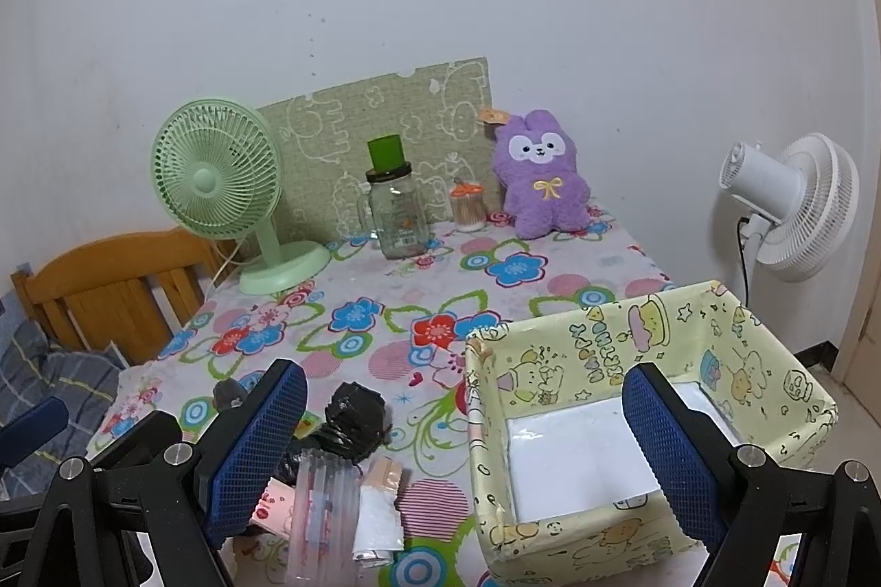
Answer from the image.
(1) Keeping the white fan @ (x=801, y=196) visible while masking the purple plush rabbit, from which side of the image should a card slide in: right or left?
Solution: Left.
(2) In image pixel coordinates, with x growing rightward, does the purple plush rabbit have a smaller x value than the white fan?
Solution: Yes.
